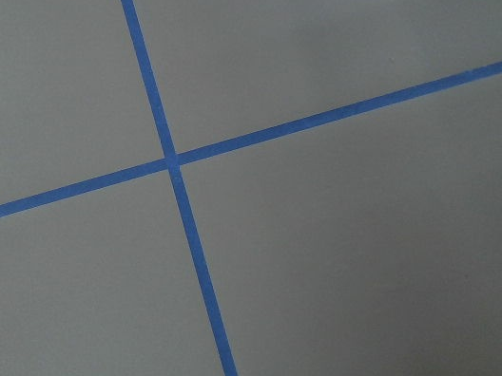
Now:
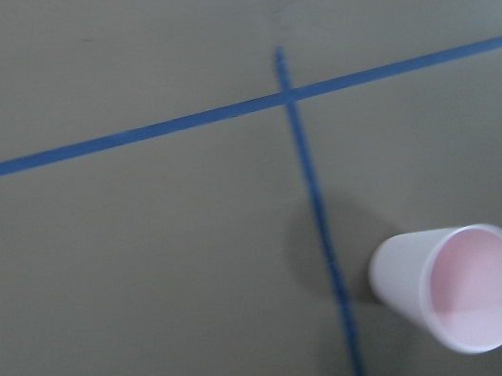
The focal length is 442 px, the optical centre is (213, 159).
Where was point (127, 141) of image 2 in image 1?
[474, 79]
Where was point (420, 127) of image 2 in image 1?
out of view
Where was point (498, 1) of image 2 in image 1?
out of view
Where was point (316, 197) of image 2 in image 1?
out of view
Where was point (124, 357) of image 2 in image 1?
[486, 263]
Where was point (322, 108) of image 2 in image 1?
out of view
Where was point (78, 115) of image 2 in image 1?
[431, 57]
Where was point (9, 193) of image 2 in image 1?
[380, 123]
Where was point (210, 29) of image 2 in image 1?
out of view
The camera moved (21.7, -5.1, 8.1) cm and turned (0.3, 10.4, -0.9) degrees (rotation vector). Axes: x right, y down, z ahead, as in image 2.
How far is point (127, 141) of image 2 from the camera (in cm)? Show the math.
Same point in image 1: (474, 79)
Lens distortion: small
Without the rotation = (474, 79) rotated by (-0.3, -10.4, 0.9) degrees = (376, 91)
Shift in x = 376 − 127 = 249 px
Pixels from centre = 376 − 213 = 163 px
Depth = (focal length × move right − pixels from centre × move ahead) ÷ shift = (442 × 21.7 − 163 × 8.1) ÷ 249 = (9591.4 − 1320.3) ÷ 249 = 8271.1 ÷ 249 = 33.2 cm
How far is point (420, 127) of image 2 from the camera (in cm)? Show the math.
Same point in image 1: out of view, so can't triangulate
Estimated depth ≈ 37.3 cm
